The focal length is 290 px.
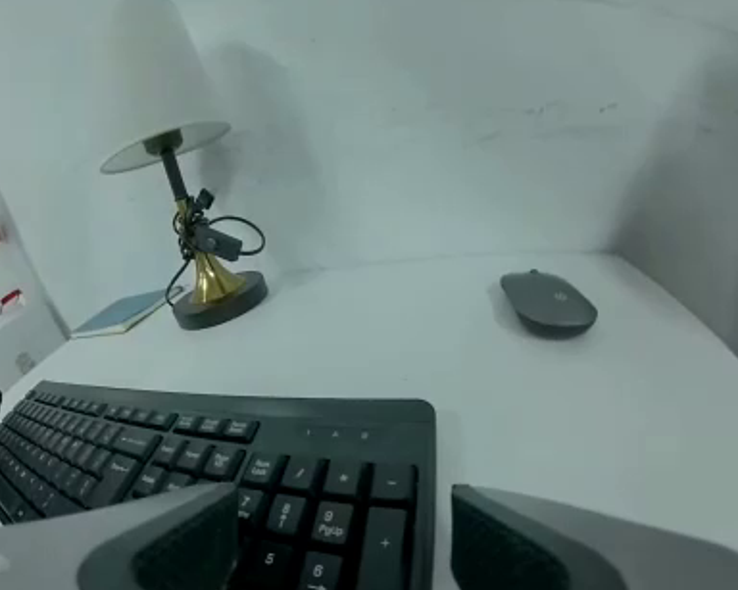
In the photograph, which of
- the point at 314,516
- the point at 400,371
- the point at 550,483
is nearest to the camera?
the point at 314,516

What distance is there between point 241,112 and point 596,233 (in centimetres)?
49.7

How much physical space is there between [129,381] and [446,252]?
41.2cm

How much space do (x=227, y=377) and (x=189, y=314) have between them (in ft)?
0.447

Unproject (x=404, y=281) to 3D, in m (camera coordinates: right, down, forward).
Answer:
(0.041, -0.016, 0.339)

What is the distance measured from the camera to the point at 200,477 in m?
0.093

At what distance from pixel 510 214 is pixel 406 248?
140mm

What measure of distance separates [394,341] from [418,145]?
0.816 feet

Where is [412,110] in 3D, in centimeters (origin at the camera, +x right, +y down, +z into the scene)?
(5.4, -22.1, 32.9)

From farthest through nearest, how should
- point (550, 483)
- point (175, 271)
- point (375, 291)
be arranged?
point (175, 271)
point (375, 291)
point (550, 483)

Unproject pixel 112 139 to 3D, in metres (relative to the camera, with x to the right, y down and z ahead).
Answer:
(-0.267, -0.181, 0.233)

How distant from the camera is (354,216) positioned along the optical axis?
38.8 centimetres

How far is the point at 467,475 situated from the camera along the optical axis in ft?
0.397

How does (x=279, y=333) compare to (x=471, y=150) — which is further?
(x=471, y=150)

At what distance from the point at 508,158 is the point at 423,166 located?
0.336 ft

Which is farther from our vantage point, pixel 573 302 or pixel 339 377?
pixel 573 302

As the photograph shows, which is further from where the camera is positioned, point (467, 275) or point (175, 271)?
point (175, 271)

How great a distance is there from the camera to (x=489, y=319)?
9.51 inches

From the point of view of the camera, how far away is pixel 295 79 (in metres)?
0.331

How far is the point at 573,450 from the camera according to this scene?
12.1cm

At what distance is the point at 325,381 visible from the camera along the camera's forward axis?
7.94 inches

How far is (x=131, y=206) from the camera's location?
17.13 inches

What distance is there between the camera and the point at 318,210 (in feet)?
1.293
